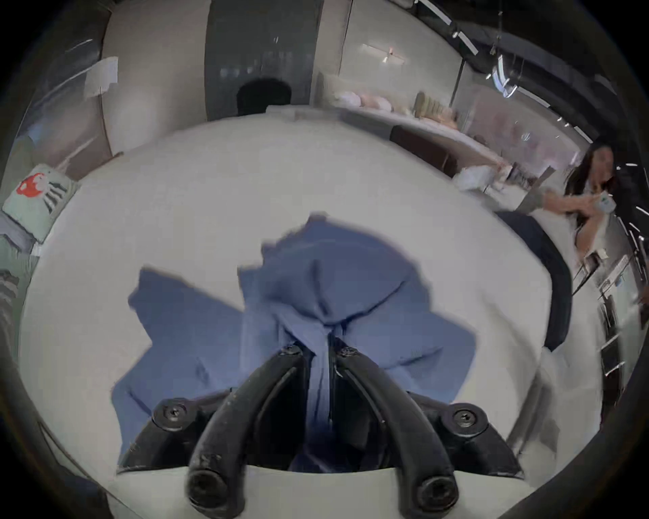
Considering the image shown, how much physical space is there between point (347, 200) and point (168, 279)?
281mm

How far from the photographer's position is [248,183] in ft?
1.020

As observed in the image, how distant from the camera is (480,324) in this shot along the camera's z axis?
0.184m

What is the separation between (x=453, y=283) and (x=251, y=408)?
263 mm

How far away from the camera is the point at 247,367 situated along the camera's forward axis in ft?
0.410

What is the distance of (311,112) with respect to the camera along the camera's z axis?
30.19 inches

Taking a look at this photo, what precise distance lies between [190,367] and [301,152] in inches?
18.90

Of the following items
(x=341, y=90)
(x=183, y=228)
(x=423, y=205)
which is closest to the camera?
(x=183, y=228)

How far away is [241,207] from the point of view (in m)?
0.264

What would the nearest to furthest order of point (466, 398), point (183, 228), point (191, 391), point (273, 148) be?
1. point (191, 391)
2. point (466, 398)
3. point (183, 228)
4. point (273, 148)

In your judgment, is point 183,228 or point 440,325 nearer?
point 440,325

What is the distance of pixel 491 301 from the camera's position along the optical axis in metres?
0.207

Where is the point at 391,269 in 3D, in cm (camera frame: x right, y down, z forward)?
(7.5, 1.2, 20.9)

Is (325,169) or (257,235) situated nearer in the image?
(257,235)

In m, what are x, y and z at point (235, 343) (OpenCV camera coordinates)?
(-0.074, 0.069, 0.137)

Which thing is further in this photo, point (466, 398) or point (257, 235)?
point (257, 235)

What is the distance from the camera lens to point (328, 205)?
0.954ft

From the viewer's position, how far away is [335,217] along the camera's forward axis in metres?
0.272

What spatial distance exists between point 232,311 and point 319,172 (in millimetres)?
316

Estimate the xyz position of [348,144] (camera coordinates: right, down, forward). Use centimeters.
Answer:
(7.4, -35.9, 53.3)

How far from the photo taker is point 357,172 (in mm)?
392

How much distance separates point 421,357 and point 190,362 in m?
0.203
